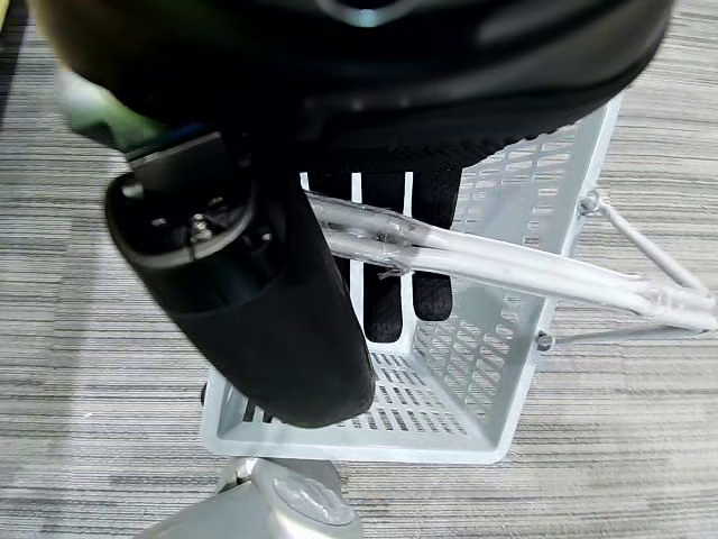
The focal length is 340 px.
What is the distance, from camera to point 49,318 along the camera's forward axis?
1.826 ft

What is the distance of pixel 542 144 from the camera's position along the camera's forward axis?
254 millimetres

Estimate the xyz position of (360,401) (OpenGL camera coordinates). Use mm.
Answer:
(0, -36, -99)

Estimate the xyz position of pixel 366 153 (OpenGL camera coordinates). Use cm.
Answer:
(0.1, 2.5, -6.6)

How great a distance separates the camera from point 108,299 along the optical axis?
56.9 cm

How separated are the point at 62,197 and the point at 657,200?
1.123m

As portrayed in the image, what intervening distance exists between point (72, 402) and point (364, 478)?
476mm

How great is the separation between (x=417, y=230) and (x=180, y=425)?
1.915 ft

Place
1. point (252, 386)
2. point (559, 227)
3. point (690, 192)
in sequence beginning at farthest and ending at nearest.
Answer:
1. point (690, 192)
2. point (559, 227)
3. point (252, 386)

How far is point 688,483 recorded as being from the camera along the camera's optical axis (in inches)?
21.70

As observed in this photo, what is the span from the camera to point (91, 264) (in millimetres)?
579

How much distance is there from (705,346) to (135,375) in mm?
989

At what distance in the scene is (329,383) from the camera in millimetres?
83

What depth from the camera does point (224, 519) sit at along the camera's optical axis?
149mm

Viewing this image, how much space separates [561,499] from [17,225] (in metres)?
1.024

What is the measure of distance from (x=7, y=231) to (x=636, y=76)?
0.845 meters

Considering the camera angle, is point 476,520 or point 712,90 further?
point 712,90

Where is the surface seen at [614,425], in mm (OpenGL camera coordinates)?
(429, -246, -568)

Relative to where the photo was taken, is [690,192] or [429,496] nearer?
[429,496]

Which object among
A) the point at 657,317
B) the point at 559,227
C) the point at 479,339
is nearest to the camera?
the point at 657,317

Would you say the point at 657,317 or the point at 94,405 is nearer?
the point at 657,317

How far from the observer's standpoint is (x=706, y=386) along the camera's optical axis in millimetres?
589

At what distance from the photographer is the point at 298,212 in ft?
0.209
